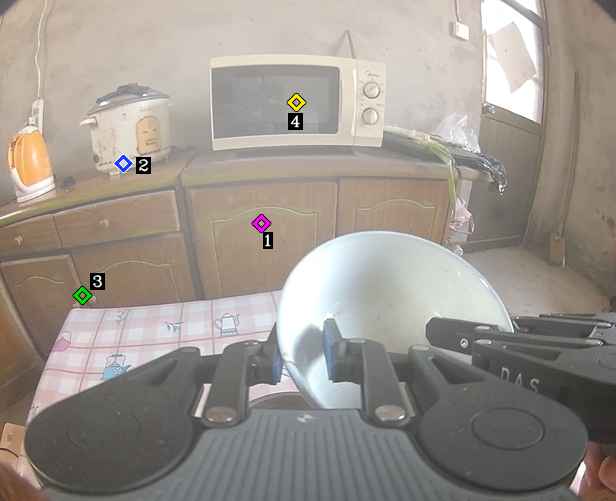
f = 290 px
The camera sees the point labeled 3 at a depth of 670 mm.
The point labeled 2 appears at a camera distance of 666 mm.
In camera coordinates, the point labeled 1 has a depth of 706 mm.
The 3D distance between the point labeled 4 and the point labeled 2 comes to 517 mm.
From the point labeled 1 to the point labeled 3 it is 604 mm.
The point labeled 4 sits 642 mm from the camera.
